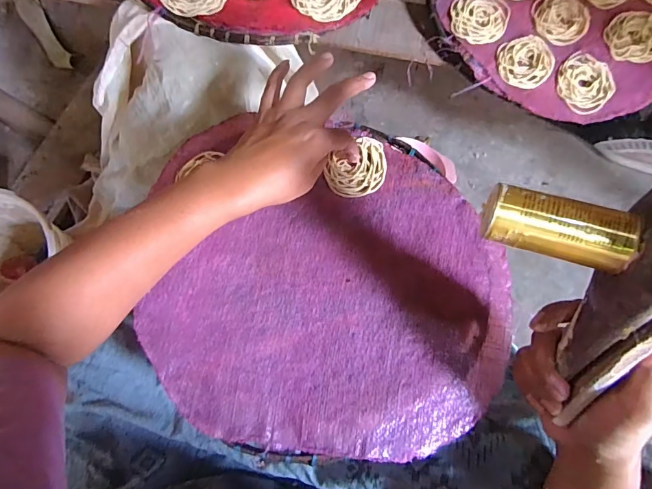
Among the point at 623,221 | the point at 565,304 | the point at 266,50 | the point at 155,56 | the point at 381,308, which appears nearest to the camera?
the point at 623,221

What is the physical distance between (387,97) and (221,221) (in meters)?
0.716

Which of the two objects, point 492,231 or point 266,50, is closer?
point 492,231

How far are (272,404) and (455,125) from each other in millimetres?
774

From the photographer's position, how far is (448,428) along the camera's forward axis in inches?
13.72

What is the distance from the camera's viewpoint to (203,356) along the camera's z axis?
0.357 meters

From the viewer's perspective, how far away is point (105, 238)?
0.301 metres

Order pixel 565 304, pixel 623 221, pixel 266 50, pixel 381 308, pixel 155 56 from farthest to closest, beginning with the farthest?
pixel 266 50 → pixel 155 56 → pixel 381 308 → pixel 565 304 → pixel 623 221

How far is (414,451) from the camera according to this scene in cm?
34.0

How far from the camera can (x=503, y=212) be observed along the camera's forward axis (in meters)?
0.229

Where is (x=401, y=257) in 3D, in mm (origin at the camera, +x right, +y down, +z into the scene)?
(75, 13, 402)

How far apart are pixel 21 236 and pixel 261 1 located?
56.1cm

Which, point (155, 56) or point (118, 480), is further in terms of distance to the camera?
point (155, 56)

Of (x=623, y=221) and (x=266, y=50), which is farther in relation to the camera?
(x=266, y=50)

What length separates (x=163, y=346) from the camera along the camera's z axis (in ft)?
1.161

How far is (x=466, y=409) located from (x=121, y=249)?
1.052ft

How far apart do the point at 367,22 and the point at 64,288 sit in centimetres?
48.4

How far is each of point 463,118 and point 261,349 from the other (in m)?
0.763

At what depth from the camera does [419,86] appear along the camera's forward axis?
938 millimetres

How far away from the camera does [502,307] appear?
1.262 feet

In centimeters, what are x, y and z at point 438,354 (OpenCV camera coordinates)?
(10.3, 10.1, 36.9)

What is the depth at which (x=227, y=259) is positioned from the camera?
0.393 meters

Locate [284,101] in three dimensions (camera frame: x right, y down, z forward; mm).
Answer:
(-38, -128, 362)
